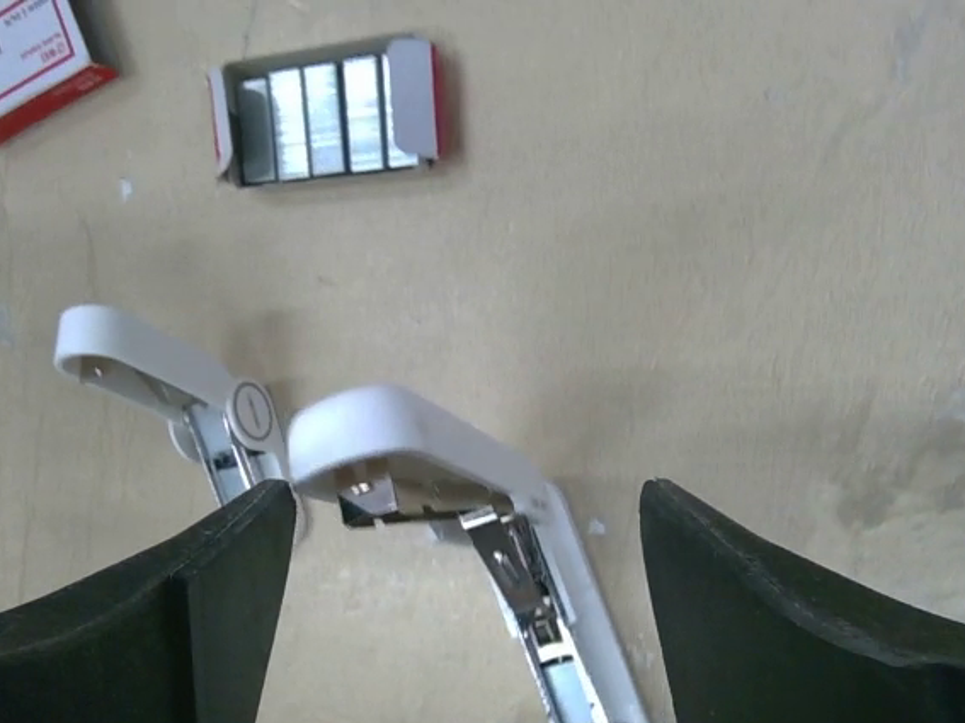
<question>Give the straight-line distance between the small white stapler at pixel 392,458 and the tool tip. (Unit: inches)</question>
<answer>0.7</answer>
